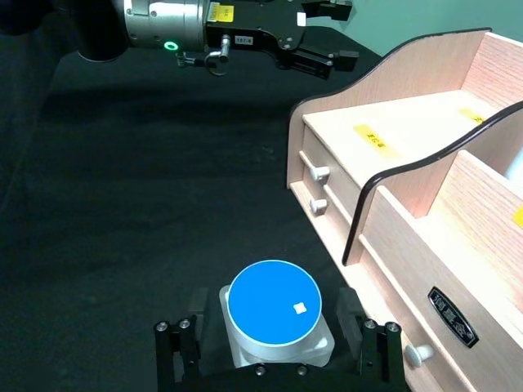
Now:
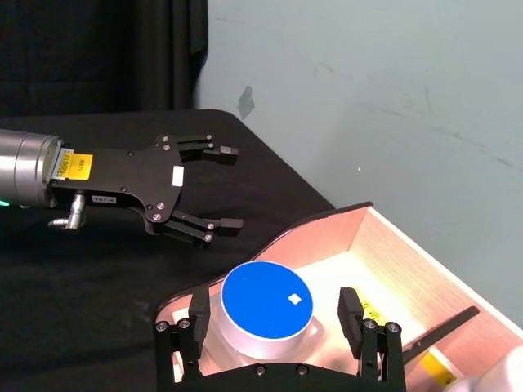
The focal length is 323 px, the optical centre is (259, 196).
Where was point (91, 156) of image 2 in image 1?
[232, 6]
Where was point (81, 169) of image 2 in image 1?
[226, 15]
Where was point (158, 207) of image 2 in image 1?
[288, 40]
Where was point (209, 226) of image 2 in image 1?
[329, 55]
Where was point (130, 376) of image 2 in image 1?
[264, 187]
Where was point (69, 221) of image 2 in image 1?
[220, 52]
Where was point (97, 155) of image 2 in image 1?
[237, 6]
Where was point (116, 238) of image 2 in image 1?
[242, 112]
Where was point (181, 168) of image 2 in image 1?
[304, 14]
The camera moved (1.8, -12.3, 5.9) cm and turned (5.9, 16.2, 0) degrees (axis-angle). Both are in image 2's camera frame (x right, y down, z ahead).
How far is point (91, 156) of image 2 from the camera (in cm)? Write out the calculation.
Match in image 1: (232, 6)
Lens distortion: small
Corrected for the turn = (232, 6) rotated by (-5.9, -16.2, 0) degrees = (139, 38)
Shift in y = 38 - 156 = -118 px
Pixels from centre = 38 - 196 = -158 px
Depth = (focal length * move down - pixels from centre * move ahead) / shift = (323 * (-12.3) - (-158) * 5.9) / (-118) = (-3972.9 - (-932.2)) / (-118) = -3040.7 / (-118) = 25.8 cm
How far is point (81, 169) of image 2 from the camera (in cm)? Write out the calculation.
Match in image 1: (226, 15)
Lens distortion: small
Corrected for the turn = (226, 15) rotated by (-5.9, -16.2, 0) degrees = (133, 46)
Shift in y = 46 - 169 = -123 px
Pixels from centre = 46 - 196 = -150 px
Depth = (focal length * move down - pixels from centre * move ahead) / shift = (323 * (-12.3) - (-150) * 5.9) / (-123) = (-3972.9 - (-885)) / (-123) = -3087.9 / (-123) = 25.1 cm
